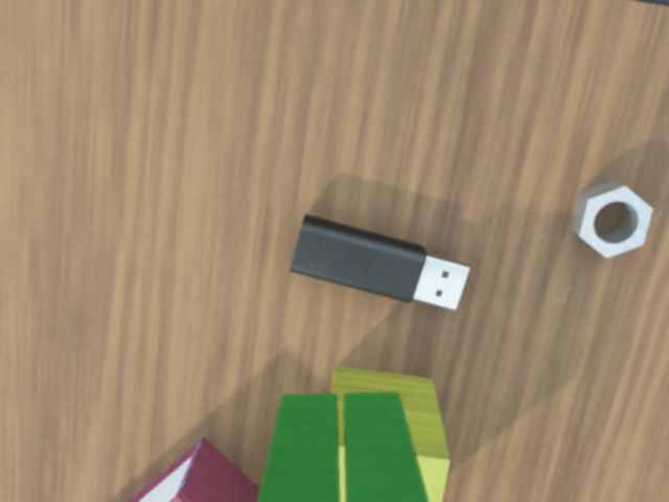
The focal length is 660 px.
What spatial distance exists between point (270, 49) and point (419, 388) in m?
0.097

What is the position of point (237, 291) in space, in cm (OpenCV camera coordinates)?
(-2.7, 1.1, 18.2)

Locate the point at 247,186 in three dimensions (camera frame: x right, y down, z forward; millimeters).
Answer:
(-23, -17, 174)

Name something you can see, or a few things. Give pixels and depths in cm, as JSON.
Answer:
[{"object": "plug", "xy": [376, 264], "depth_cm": 16.8}, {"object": "nut", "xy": [624, 232], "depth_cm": 16.8}]

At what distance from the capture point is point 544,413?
0.189 m

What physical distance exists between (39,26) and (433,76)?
0.099m

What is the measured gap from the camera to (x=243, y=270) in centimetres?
18.0

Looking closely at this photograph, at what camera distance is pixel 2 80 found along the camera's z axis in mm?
168

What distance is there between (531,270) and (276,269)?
69 millimetres

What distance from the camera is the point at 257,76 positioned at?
0.543ft

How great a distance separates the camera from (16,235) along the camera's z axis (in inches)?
7.09

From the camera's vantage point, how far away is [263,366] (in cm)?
18.8

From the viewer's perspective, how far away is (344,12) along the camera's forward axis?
16.0 centimetres

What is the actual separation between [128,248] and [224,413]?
0.055m

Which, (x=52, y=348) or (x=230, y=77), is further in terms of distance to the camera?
(x=52, y=348)

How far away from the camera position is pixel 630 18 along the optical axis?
158 millimetres

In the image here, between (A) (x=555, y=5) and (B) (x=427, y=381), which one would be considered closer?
(A) (x=555, y=5)
